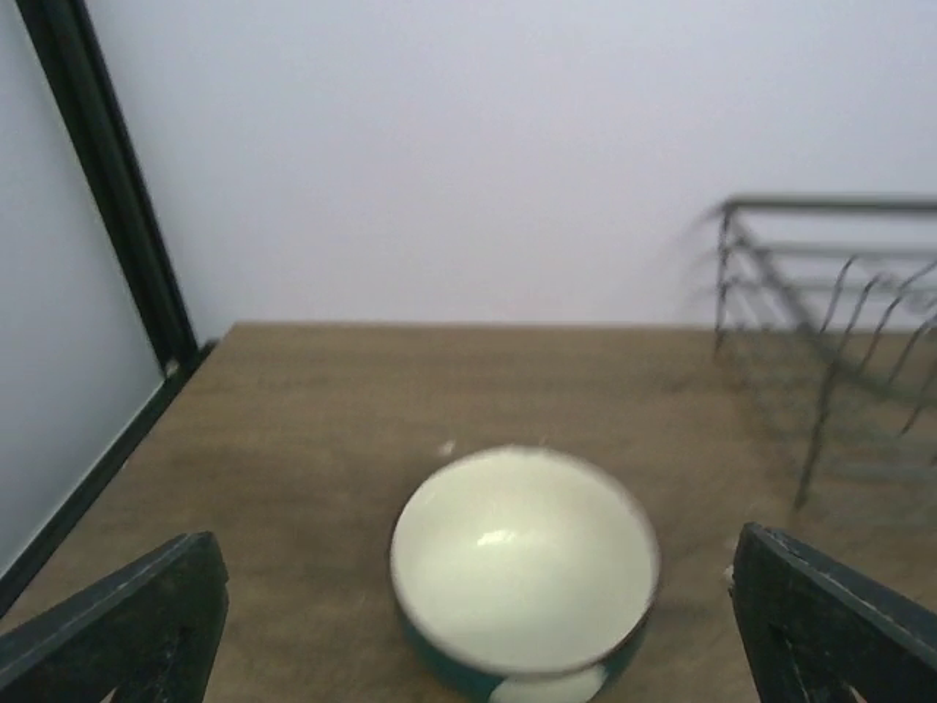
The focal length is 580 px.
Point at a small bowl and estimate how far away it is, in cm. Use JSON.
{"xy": [524, 557], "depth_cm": 28.6}
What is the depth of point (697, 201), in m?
0.445
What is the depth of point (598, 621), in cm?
23.5
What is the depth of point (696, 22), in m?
0.378
